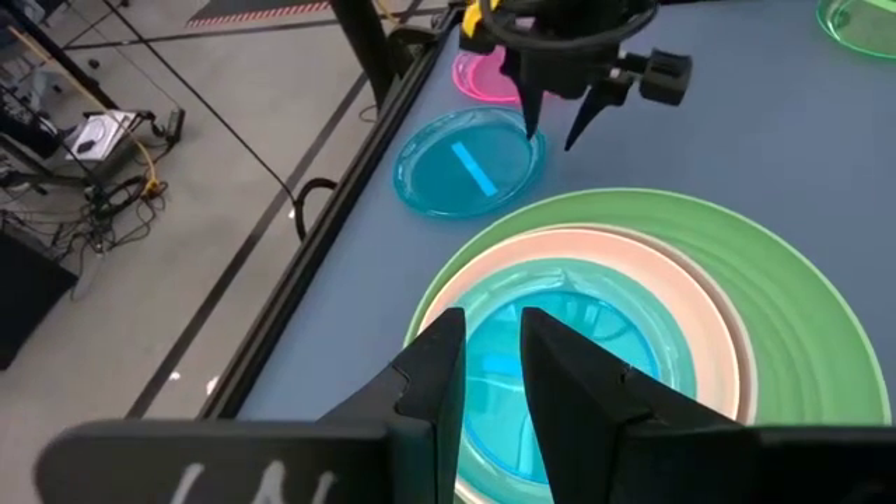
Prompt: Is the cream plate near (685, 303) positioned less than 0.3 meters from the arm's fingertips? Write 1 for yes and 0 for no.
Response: 1

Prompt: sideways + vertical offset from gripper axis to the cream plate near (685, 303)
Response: right 0.128 meters, down 0.062 meters

